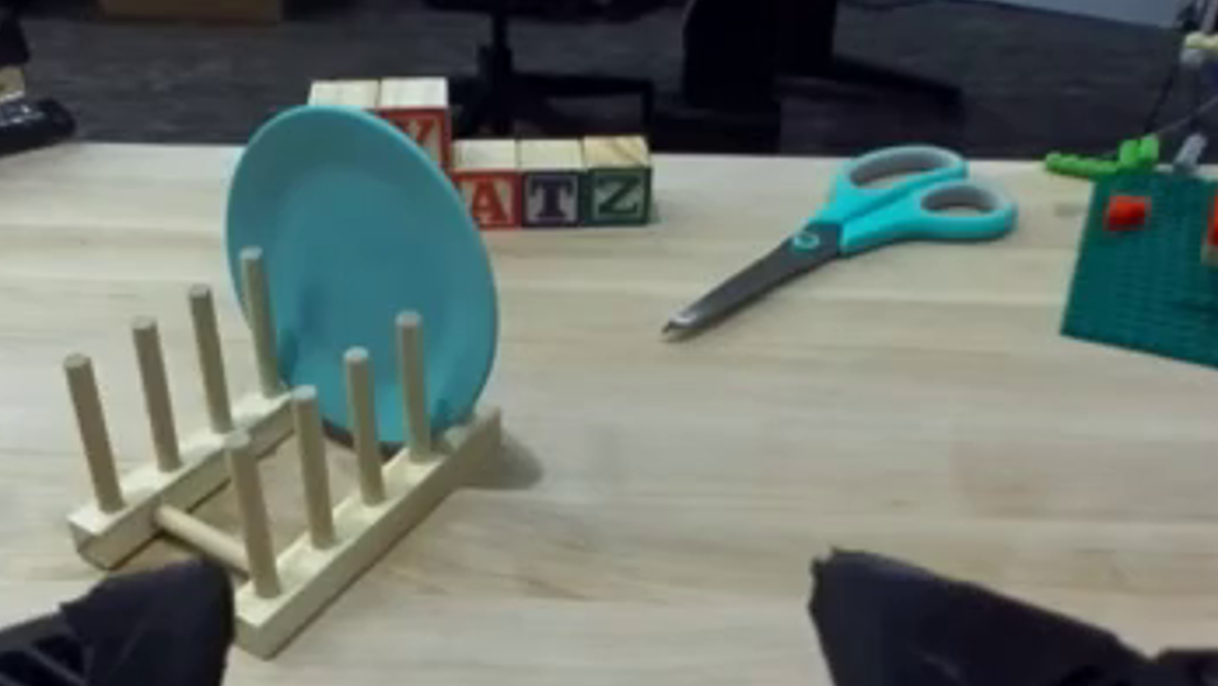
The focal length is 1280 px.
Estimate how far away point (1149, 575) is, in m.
0.409
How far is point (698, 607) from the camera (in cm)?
39.9
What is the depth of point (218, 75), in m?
2.880
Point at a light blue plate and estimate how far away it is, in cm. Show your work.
Position in the image: (348, 211)
Edge pixels: (285, 113), (443, 429)
Apparent span = √((443 - 285)² + (429 - 113)²) = 353 px
Physical span ≈ 11.2 cm
Distance from the camera = focal length · physical span / apparent span = 1280 · 11.2 / 353 = 40.6 cm
